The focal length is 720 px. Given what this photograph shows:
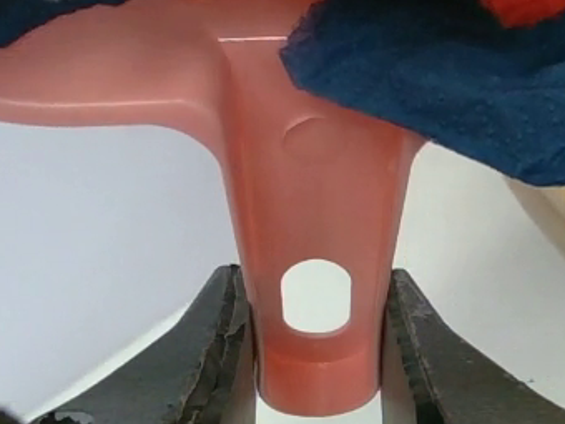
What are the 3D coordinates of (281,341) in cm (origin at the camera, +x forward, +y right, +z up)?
(12.5, 0.0, -2.3)

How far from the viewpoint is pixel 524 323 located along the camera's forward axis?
0.375m

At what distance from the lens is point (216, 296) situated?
0.122 metres

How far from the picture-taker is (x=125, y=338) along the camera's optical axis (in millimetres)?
524

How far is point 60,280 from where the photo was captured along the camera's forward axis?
1.536ft

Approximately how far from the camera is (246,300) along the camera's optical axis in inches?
4.80

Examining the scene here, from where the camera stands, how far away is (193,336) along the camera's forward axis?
104 mm

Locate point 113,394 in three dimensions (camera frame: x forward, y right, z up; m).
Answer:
(0.084, -0.019, -0.021)

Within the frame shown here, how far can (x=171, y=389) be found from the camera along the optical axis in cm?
8.5

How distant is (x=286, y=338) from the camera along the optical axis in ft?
0.406

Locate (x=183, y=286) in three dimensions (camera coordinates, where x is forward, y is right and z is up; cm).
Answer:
(50.6, -6.6, -5.3)

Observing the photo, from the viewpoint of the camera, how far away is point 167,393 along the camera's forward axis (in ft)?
0.276
